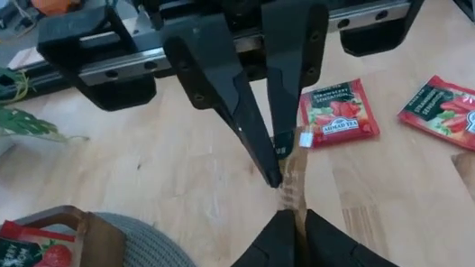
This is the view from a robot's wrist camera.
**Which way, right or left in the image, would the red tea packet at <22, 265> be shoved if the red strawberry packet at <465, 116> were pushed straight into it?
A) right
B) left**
B

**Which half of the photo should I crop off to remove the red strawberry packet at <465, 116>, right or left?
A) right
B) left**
A

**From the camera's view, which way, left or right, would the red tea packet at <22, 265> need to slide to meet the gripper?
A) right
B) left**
A

